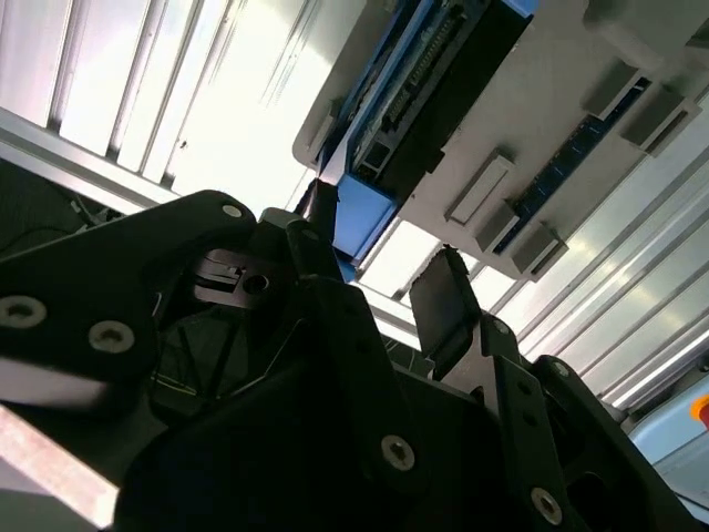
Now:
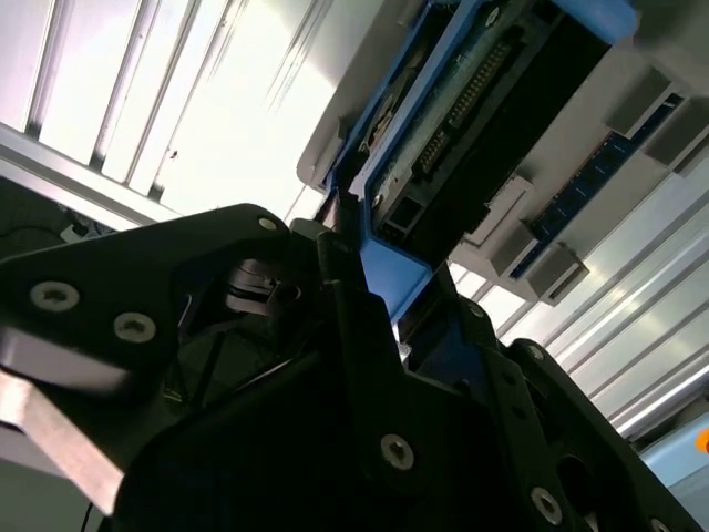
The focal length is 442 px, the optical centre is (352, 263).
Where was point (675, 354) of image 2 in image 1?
[669, 325]
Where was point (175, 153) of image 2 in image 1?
[184, 143]
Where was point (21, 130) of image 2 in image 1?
[43, 125]
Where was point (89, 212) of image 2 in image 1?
[106, 201]
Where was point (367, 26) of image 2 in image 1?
[358, 17]
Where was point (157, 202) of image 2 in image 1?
[169, 189]
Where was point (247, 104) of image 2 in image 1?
[249, 95]
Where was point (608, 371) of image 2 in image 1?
[603, 344]
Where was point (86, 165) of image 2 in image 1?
[103, 157]
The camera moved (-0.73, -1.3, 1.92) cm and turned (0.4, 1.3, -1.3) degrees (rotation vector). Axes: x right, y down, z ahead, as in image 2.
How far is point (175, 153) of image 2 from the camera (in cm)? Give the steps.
Match in image 1: (184, 143)
Lens distortion: small
Without the rotation = (184, 143) rotated by (-0.4, -1.3, 1.3) degrees = (176, 141)
Disparity in y = 141 - 153 = -12 px
Pixels from centre = 141 - 263 = -122 px
Depth = (focal length × move down - pixels from centre × move ahead) / disparity = (442 × (-1.3) - (-122) × 1.92) / (-12) = (-574.6 - (-234.24)) / (-12) = -340.36 / (-12) = 28.4 cm
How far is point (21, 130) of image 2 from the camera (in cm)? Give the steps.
Match in image 1: (43, 125)
Lens distortion: small
Without the rotation = (43, 125) rotated by (-0.4, -1.3, 1.3) degrees = (32, 119)
Disparity in x = 32 - 21 = 11 px
Pixels from centre = 32 - 352 = -320 px
Depth = (focal length × move right - pixels from centre × move ahead) / disparity = (442 × (-0.73) - (-320) × 1.92) / 11 = (-322.66 - (-614.4)) / 11 = 291.74 / 11 = 26.5 cm
